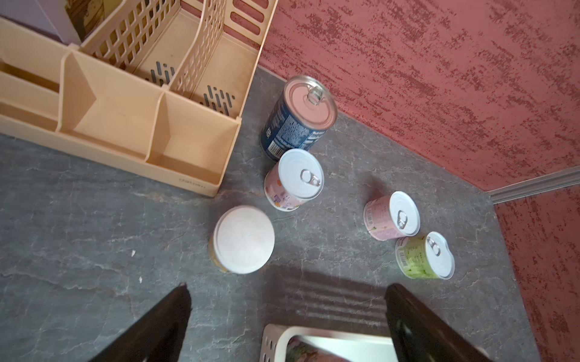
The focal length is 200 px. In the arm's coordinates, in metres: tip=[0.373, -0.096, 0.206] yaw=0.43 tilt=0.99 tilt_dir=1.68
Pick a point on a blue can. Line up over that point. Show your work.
Blue can: pixel (303, 116)
Where the gripper would land: (220, 287)
Gap right in the image ~ 0.064 m
Gap up in the image ~ 0.193 m
Image right, in the arm's axes = (cos(yaw), sin(yaw)) = (cos(0.43), sin(0.43)) = (0.909, 0.417)
Image up, in the arm's axes = (-sin(yaw), cos(yaw)) = (-0.417, 0.909)
Move = gap right * image right + gap up * image up = 0.064 * (0.909, 0.417) + 0.193 * (-0.417, 0.909) = (-0.022, 0.202) m
Goal = tip + move = (0.373, -0.096) + (-0.022, 0.202) = (0.351, 0.106) m
Distance to move = sqrt((-0.022)**2 + 0.202**2) = 0.203 m
Lined up before moving (within 0.02 m)? 0.203 >= 0.02, so no
